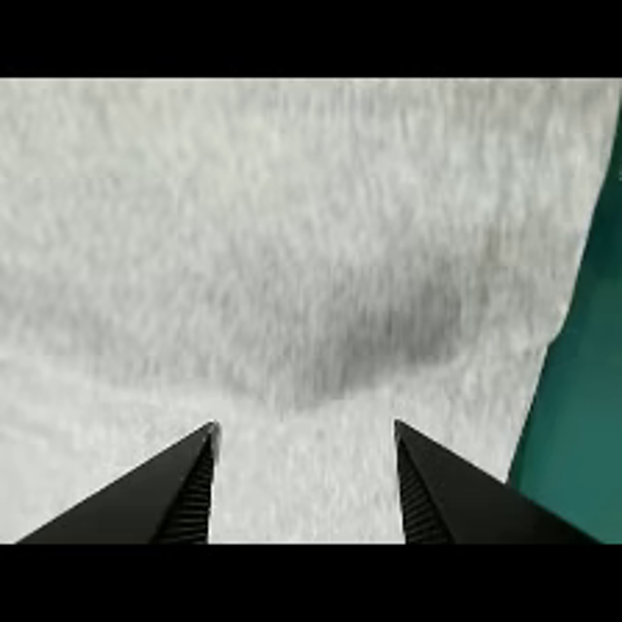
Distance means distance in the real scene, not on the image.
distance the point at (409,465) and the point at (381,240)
approx. 6.9 centimetres
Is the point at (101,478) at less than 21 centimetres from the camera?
no
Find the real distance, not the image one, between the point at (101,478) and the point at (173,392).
approx. 7.1 centimetres
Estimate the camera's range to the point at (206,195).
approx. 19.3 centimetres
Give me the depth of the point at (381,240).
approx. 18.4 centimetres
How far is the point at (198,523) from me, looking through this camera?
approx. 14.9 centimetres
